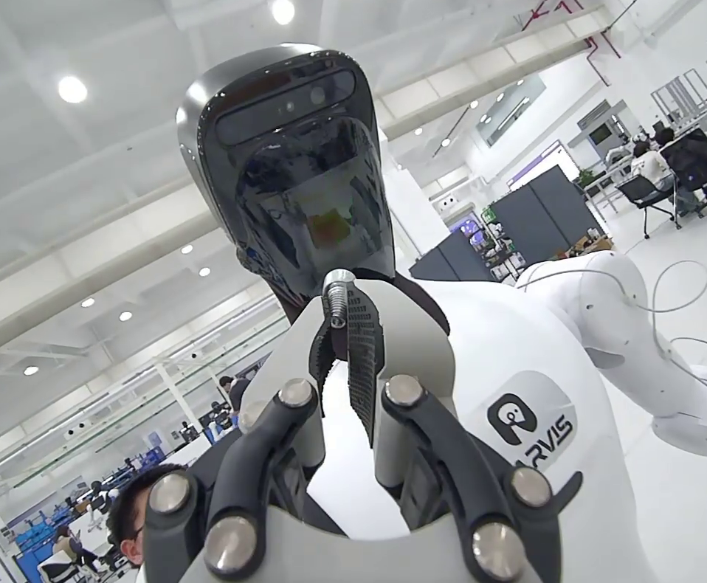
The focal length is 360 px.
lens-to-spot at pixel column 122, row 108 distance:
3.35 m
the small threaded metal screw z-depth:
0.13 m
